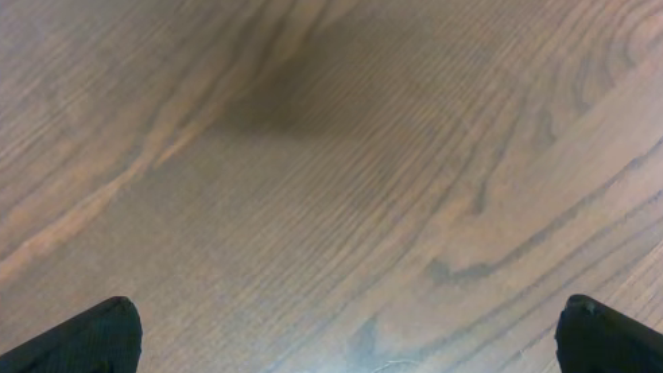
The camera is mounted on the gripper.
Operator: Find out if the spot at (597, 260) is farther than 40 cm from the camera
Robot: no
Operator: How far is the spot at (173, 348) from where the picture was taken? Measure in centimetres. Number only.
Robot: 30.0
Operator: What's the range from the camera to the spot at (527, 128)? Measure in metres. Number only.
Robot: 0.315
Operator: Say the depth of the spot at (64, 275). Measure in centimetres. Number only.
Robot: 31.2
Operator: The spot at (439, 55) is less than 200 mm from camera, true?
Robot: no
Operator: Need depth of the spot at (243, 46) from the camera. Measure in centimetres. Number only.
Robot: 33.7
